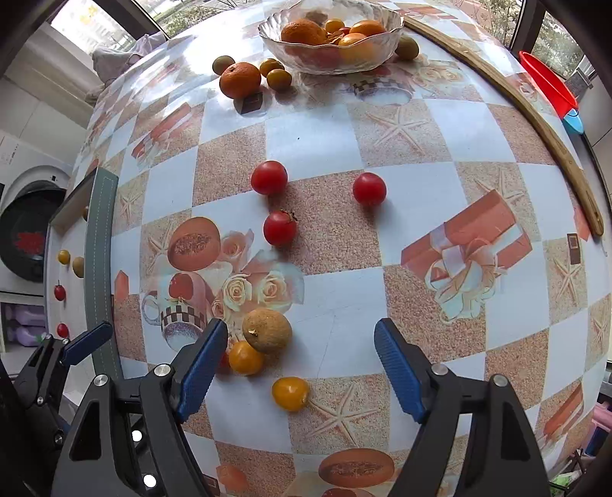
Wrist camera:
Q: Suppose the camera sits at the origin with axes x right, y down, z forward. Where, in millimeters, is the kiwi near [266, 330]?
A: (-17, 36, 117)
